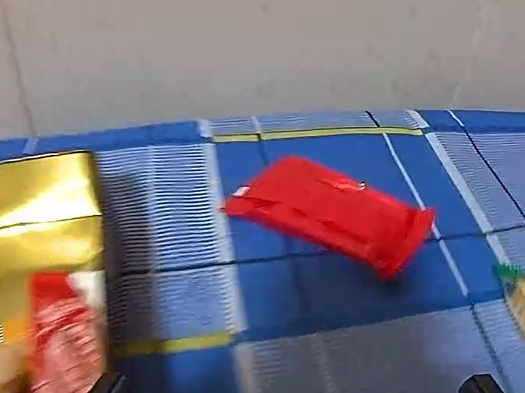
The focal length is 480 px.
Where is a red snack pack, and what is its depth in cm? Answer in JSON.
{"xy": [301, 198], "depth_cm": 28.7}
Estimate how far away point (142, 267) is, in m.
0.258
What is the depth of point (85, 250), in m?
0.260
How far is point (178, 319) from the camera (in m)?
0.239
